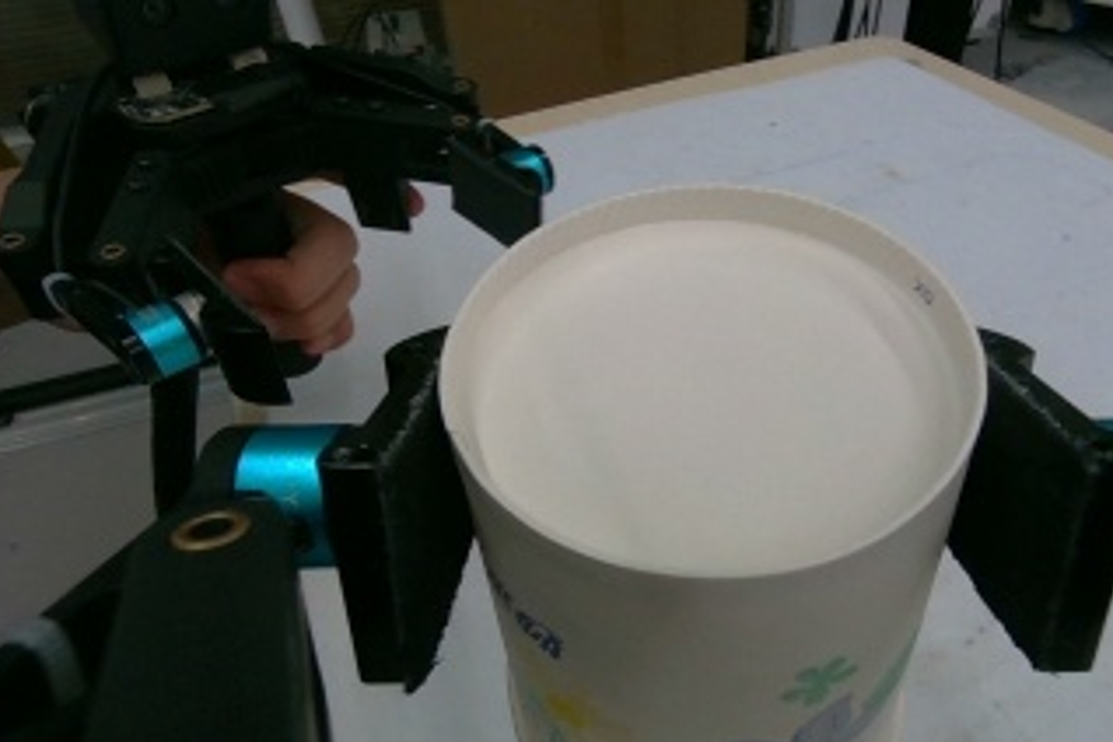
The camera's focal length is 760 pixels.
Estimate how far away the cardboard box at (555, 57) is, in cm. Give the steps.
Physical size: about 72.8 cm
Opposite edges: (453, 57), (743, 57)
Apparent size = 743 - 453 = 290 px
Depth = focal length * physical size / apparent size = 760 * 72.8 / 290 = 190.8 cm
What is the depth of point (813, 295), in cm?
9.3
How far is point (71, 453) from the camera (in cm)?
119.8
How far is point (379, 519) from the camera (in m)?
0.075
